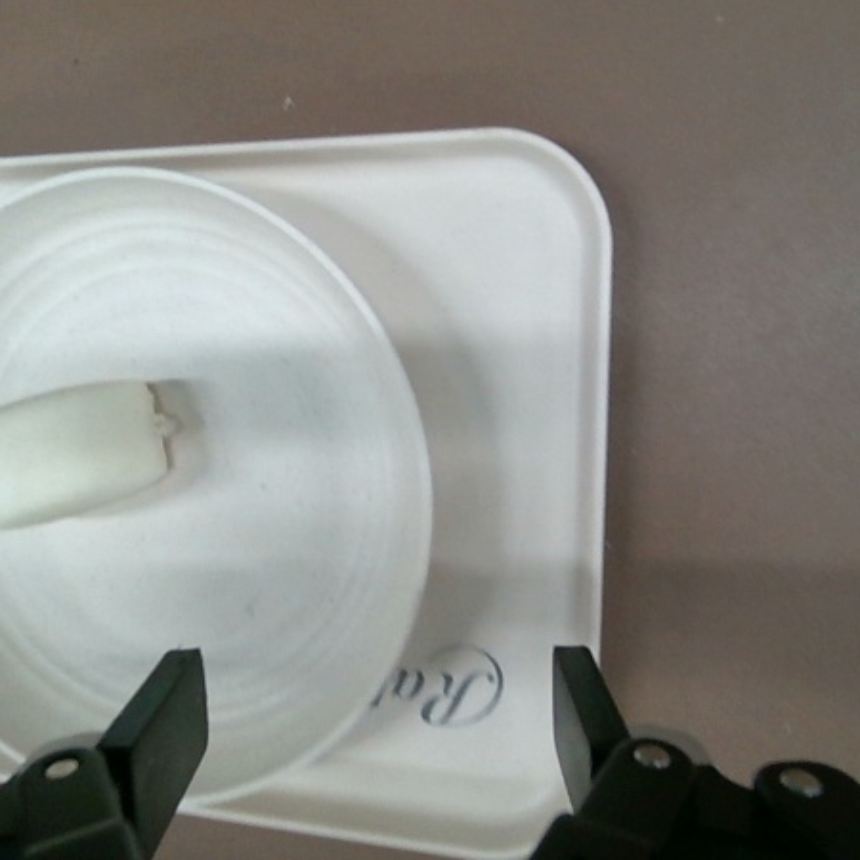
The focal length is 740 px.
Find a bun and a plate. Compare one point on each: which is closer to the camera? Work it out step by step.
Bun: pixel (75, 451), depth ≈ 21.9 cm
Plate: pixel (291, 518), depth ≈ 24.2 cm
Compare the depths: 21.9 < 24.2
Closer: bun
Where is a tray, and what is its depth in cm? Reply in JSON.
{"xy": [522, 287], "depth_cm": 22.0}
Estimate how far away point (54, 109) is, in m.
0.255
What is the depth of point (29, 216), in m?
0.243
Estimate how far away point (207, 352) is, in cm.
24.4
